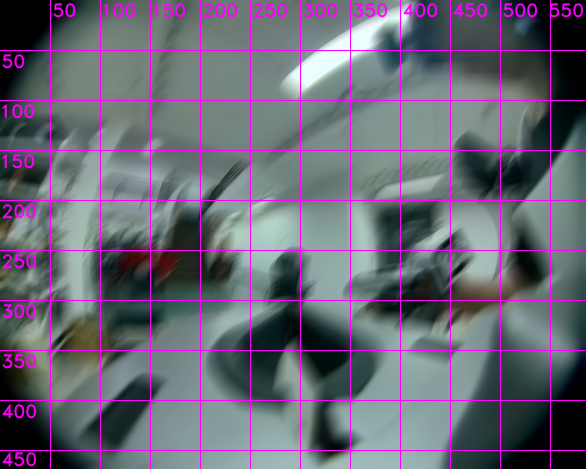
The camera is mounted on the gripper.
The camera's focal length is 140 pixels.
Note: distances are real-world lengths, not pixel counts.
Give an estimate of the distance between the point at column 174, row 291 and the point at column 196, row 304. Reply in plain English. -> Somewhere around 84 cm.
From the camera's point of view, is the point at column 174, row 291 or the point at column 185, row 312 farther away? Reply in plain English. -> My answer is the point at column 174, row 291.
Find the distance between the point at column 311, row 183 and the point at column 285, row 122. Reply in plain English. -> Straight line: 171 cm.
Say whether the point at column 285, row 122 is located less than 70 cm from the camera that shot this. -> no
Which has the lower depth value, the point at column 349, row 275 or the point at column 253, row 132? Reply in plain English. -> The point at column 253, row 132, it seems.
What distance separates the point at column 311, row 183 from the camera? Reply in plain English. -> Roughly 312 cm.
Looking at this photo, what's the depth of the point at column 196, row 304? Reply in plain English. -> 188 cm, roughly.
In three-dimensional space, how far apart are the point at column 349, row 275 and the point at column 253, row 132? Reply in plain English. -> Around 277 cm.
